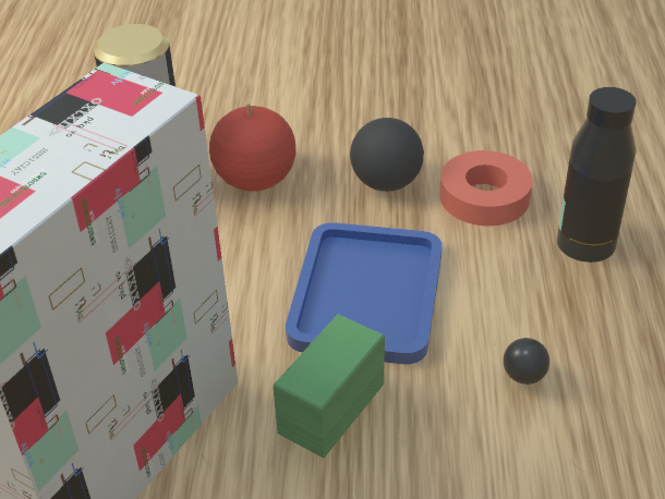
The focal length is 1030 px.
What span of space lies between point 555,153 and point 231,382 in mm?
346

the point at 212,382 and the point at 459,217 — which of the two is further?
the point at 459,217

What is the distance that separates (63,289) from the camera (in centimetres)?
47.6

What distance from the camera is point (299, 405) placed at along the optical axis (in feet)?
1.967

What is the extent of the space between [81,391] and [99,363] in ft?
0.055

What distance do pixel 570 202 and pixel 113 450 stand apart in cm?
35.4

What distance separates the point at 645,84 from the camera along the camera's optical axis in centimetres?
91.0

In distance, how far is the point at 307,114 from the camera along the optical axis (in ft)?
2.914

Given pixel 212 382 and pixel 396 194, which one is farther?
pixel 396 194

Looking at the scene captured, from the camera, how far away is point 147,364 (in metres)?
0.562

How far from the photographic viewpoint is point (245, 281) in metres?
0.736

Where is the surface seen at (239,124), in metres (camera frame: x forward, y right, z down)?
(0.775, -0.070, -0.093)

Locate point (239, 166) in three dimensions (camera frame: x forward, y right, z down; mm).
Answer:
(773, -70, -62)

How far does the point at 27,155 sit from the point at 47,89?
1.539 ft

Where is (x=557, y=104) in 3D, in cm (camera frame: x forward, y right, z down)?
(89.1, 19.4, -12.5)

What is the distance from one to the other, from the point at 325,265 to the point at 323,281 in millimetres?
17

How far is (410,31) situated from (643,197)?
1.002ft

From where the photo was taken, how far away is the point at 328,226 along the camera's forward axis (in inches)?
29.99

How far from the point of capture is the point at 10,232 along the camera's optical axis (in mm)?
442

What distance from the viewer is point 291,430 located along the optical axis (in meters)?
0.622
